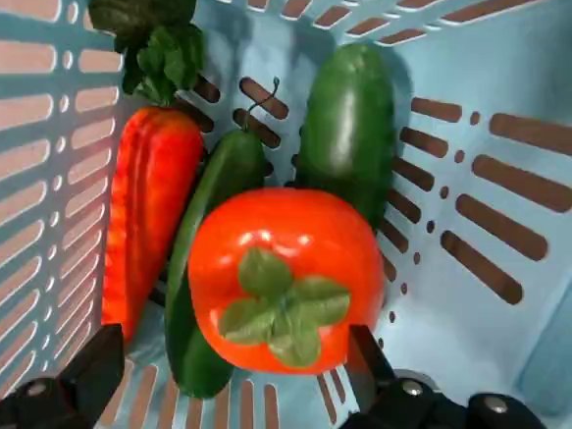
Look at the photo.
Input: To aim at the slender green vegetable seen at (201, 351), where should the TCP go, across and up or down? (in cm)
Output: left by 2.3 cm, then down by 3.5 cm
Input: To aim at the tomato seen at (341, 242), where should the TCP go, across and up or down? (in cm)
Output: right by 4.3 cm, then up by 3.4 cm
Input: How much more must the gripper move forward for its fingers to be level with the tomato seen at (341, 242)? (in cm)
Output: approx. 0.6 cm
Input: After a 2 cm push forward along its pointing axis, is the end effector still shy of the slender green vegetable seen at (201, 351)? Return a boolean.
Output: true
